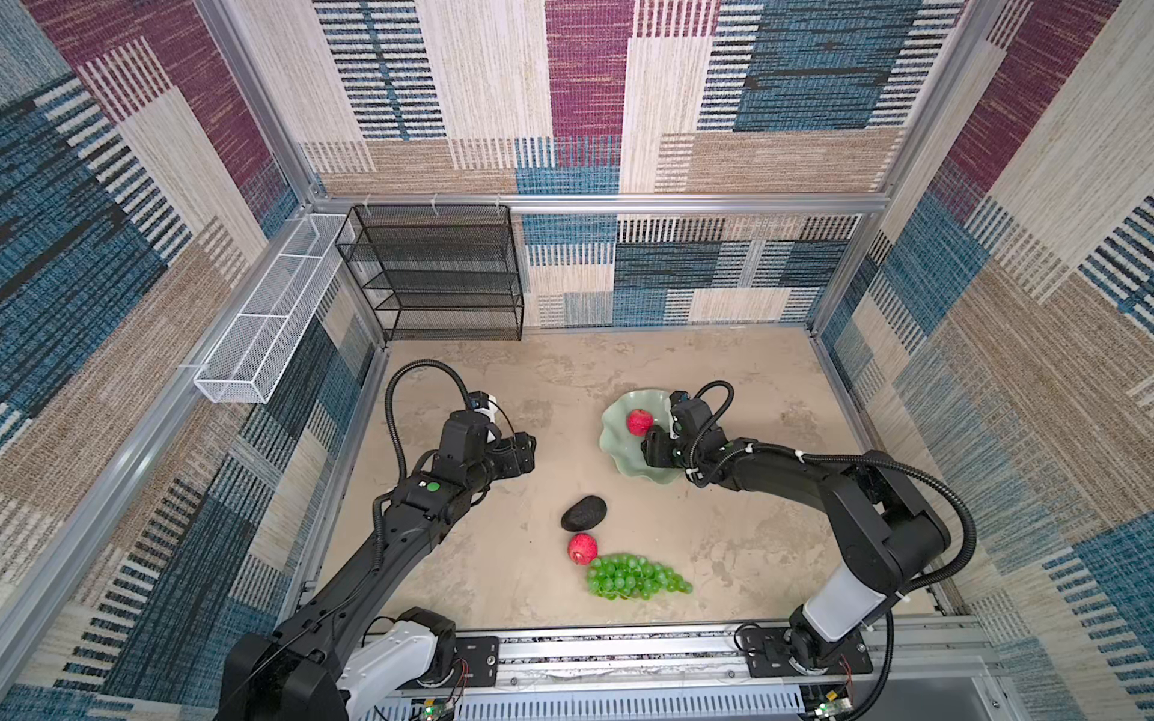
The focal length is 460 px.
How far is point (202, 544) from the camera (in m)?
0.683
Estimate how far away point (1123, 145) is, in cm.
55.1
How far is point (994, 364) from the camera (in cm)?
73.4
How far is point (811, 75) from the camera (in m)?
0.802
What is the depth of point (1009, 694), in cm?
72.1
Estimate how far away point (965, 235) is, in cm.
78.2
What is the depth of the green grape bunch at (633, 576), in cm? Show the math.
Edge pixels: (586, 576), (680, 576)
True size ≈ 17.1 cm
Size in pixels = 680 - 586 = 94 px
Distance = focal length * true size / size in pixels = 460 * 17.1 / 94 = 83.7 cm
